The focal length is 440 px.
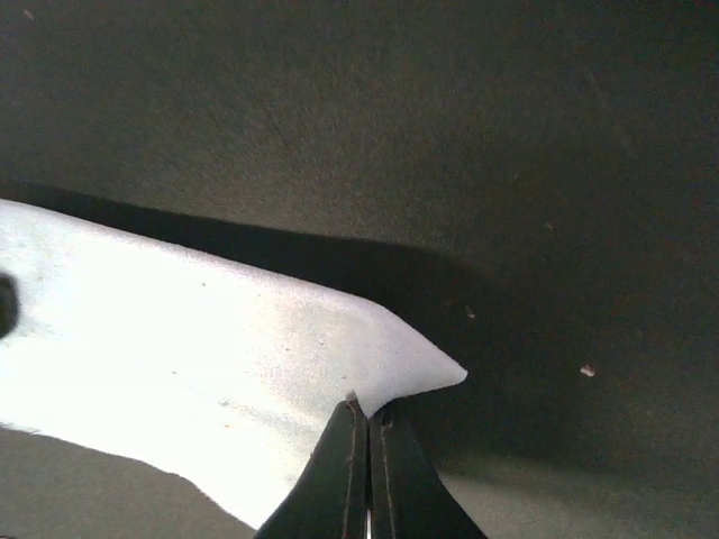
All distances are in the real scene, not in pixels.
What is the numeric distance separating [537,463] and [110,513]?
0.407 feet

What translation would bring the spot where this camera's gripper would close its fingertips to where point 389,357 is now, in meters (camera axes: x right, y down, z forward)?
(0.005, -0.013, 0.005)

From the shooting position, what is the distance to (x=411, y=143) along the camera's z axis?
9.9cm

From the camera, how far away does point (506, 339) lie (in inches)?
4.02

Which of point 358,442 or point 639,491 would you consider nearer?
point 358,442

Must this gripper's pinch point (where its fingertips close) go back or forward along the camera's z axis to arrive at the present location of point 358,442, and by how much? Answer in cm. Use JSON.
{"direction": "back", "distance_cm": 2.1}

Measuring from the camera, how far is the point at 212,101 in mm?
106

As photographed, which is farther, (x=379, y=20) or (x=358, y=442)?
(x=379, y=20)

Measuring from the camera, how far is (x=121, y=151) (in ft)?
0.367

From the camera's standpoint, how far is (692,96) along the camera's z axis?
8.8cm

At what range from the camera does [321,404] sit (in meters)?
0.107

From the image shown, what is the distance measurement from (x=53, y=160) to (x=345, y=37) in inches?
3.29

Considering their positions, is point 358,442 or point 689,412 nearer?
point 358,442

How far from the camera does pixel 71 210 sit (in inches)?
4.62

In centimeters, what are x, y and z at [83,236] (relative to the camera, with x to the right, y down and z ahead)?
(-6.9, -0.9, 11.1)

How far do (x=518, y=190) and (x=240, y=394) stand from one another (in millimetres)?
83

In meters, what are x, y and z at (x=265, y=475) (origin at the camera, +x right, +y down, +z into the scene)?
(-0.024, 0.055, 0.117)

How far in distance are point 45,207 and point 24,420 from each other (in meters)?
0.064

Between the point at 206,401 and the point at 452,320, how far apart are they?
2.63 inches

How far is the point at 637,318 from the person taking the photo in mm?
96

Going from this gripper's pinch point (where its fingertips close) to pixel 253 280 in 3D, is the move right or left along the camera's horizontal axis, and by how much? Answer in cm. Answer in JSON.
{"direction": "left", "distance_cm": 2.7}

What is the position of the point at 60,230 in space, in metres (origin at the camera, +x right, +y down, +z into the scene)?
(-0.076, -0.010, 0.112)

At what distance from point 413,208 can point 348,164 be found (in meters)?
0.018

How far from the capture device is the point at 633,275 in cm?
9.5

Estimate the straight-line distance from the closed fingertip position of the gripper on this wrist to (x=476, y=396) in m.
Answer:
0.029
